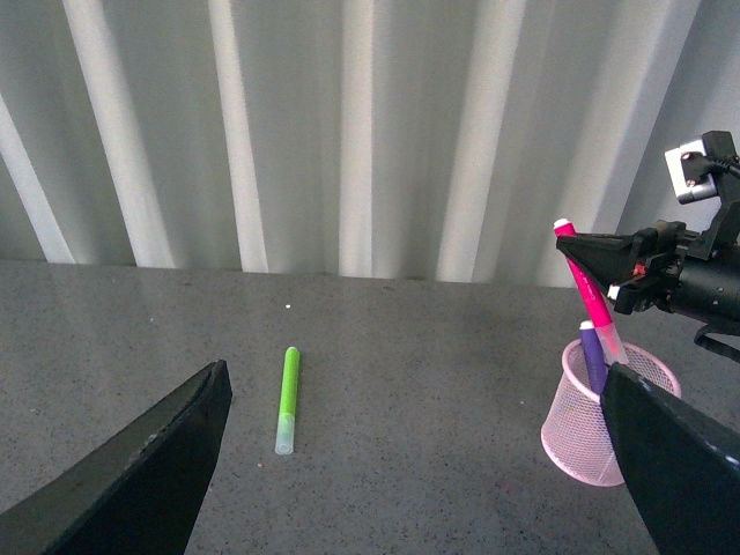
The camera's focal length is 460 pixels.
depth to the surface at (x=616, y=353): 38.3 centimeters
